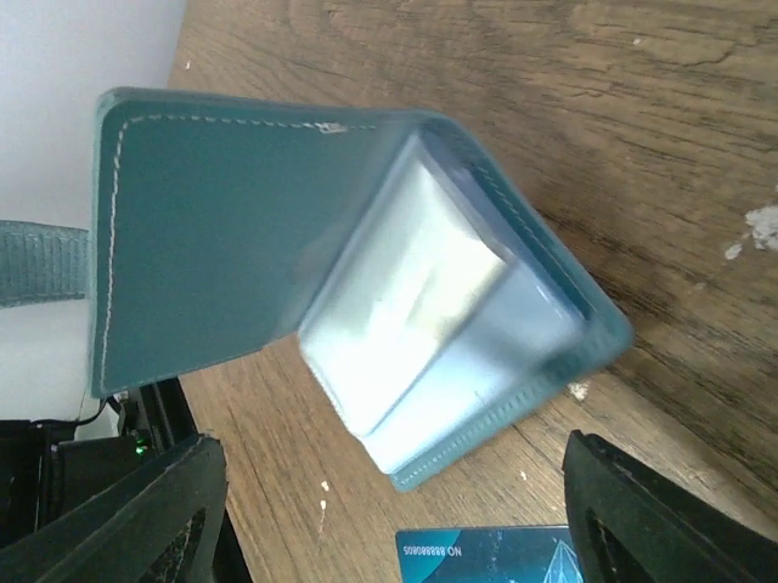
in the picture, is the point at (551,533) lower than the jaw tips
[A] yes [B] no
[A] yes
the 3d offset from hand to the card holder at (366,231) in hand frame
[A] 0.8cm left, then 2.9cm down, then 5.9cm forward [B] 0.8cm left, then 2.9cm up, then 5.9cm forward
[B] 0.8cm left, then 2.9cm up, then 5.9cm forward
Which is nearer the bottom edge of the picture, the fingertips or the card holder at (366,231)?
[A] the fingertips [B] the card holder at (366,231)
[A] the fingertips
